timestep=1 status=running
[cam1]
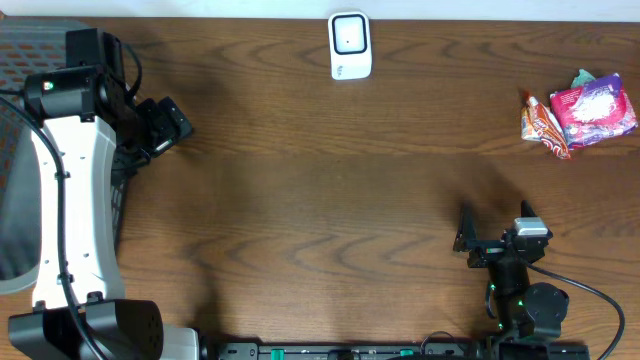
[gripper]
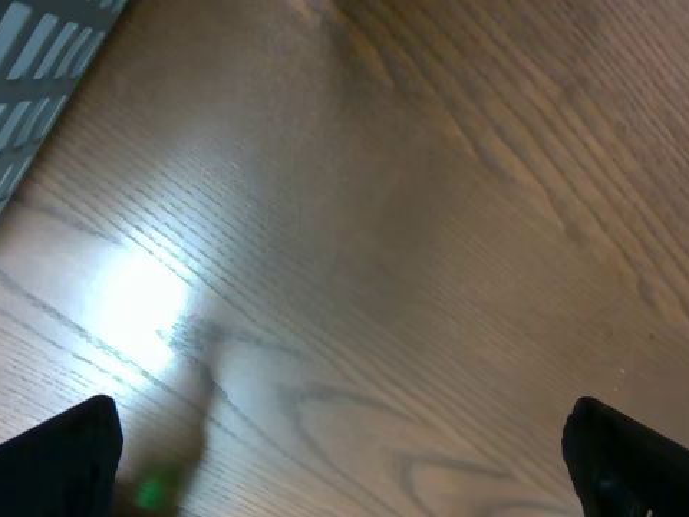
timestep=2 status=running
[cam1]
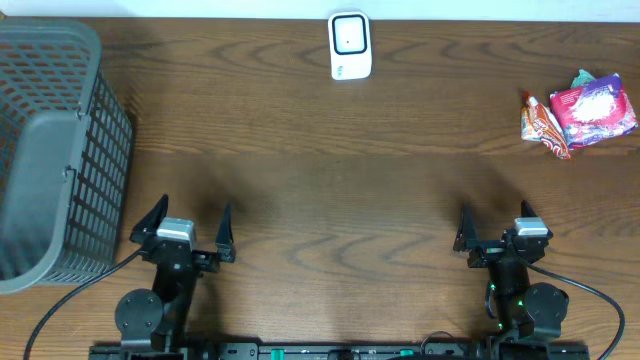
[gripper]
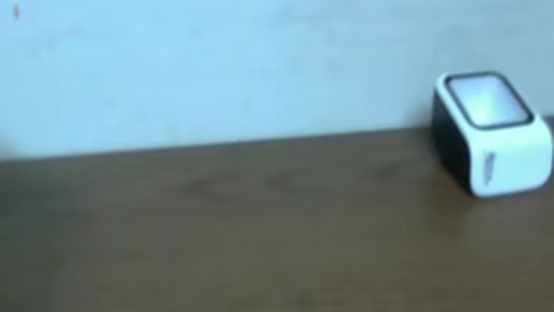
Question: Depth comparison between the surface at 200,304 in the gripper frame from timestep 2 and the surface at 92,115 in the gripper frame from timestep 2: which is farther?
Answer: the surface at 92,115 in the gripper frame from timestep 2

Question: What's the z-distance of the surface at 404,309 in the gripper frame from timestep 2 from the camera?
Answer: 40.6 cm

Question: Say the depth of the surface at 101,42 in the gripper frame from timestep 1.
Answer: 25.6 cm

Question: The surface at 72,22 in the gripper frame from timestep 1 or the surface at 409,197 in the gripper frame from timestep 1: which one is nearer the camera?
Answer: the surface at 72,22 in the gripper frame from timestep 1

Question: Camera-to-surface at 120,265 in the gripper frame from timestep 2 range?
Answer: 46.3 cm

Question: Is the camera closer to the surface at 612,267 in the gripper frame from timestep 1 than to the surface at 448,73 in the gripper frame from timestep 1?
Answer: no

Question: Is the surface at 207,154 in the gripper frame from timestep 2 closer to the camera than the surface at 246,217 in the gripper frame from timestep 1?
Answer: no

